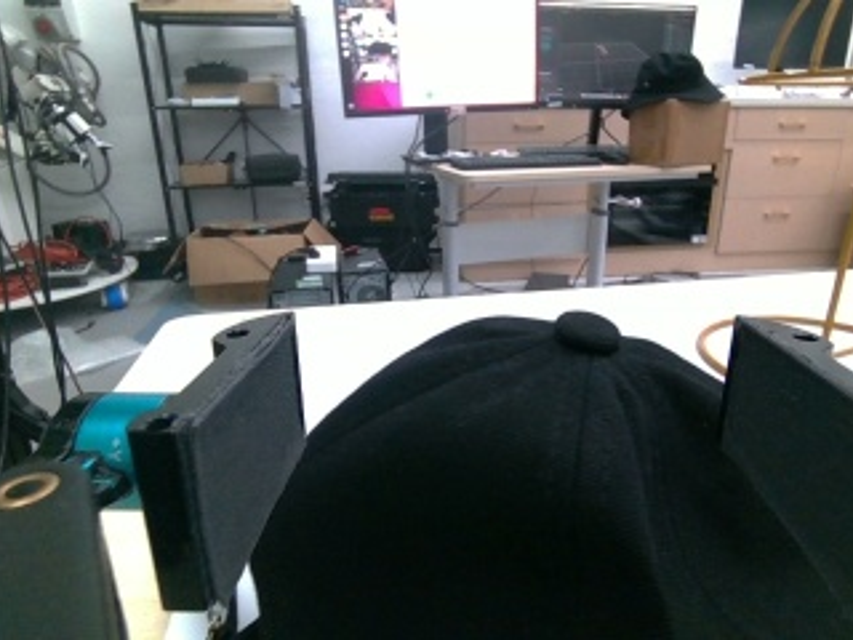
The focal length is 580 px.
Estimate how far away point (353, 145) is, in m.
3.045
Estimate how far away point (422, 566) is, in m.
0.119
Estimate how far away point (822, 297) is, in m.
0.520
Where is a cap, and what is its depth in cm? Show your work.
Pixel: (670, 76)
Endpoints: (663, 53), (671, 98)
Span in the image = √((671 − 663)² + (98 − 53)²) = 46 px
Actual span ≈ 12.9 cm
Depth = focal length × actual span / span in the image = 580 × 12.9 / 46 = 162.7 cm
